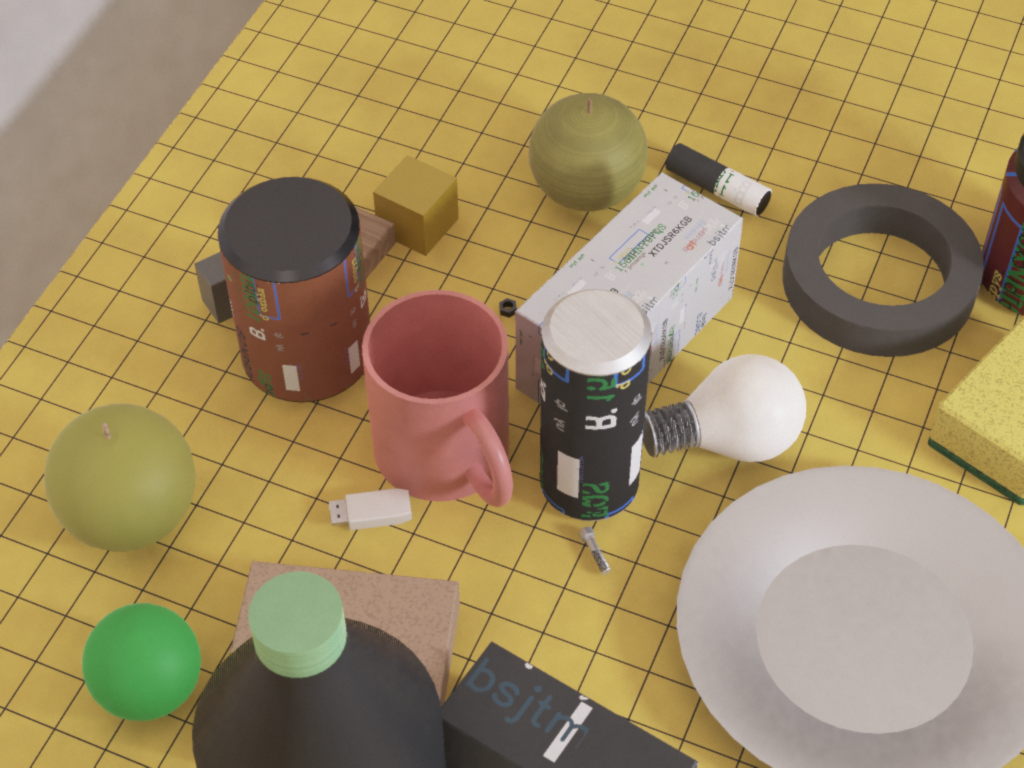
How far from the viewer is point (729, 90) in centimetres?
118.1

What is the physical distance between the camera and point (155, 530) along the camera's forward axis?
942 mm

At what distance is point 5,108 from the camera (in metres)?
1.222

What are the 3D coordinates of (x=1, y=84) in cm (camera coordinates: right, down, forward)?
(-33.2, -19.5, 120.9)

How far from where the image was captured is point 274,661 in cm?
59.0

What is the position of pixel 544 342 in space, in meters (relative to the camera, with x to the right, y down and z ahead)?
(0.016, -0.020, 0.890)

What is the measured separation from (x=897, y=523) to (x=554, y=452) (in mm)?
185

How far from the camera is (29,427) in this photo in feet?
3.355

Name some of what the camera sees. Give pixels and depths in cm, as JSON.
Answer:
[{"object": "bolt", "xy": [594, 549], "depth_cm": 96.5}, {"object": "cube", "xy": [418, 203], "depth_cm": 107.5}]

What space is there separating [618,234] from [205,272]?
0.766ft

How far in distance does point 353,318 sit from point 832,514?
0.898 ft

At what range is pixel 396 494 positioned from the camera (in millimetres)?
984

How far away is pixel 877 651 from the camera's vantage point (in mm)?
930

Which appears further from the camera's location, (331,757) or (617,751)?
(617,751)

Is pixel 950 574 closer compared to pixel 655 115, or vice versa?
pixel 950 574

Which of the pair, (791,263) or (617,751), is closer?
(617,751)

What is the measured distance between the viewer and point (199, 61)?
1462 mm

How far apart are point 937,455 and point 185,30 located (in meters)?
0.707
